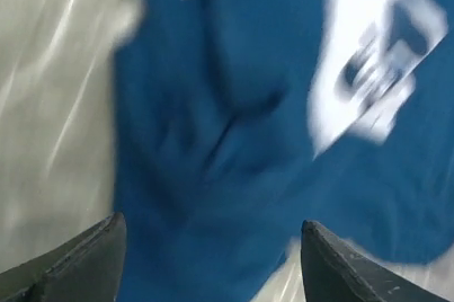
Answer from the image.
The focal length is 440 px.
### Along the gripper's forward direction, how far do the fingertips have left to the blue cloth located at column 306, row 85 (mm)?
About 155 millimetres.

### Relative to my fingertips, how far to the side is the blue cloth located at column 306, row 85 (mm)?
56 millimetres right, more or less.

